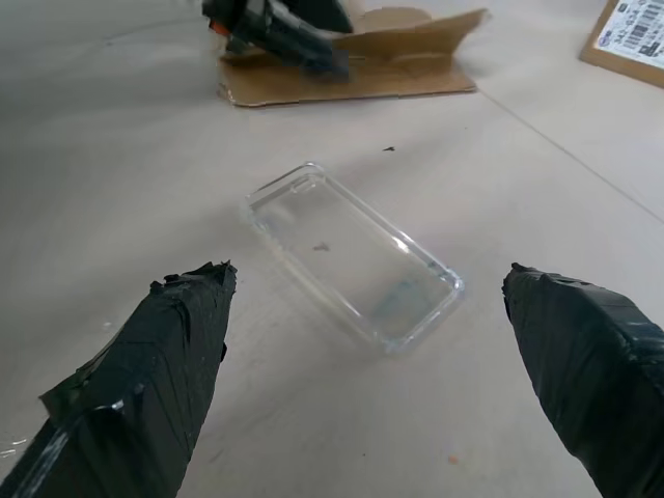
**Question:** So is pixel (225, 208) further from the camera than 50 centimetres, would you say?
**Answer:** No.

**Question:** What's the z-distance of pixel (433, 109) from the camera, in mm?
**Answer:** ~304 millimetres.

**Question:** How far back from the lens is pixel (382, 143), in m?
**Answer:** ~0.27 metres.

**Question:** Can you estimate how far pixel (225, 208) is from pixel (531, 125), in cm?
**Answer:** ~23 centimetres.

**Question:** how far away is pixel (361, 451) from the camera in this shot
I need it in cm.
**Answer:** ~15 centimetres.

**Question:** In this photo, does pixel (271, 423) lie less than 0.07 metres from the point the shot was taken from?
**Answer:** No.

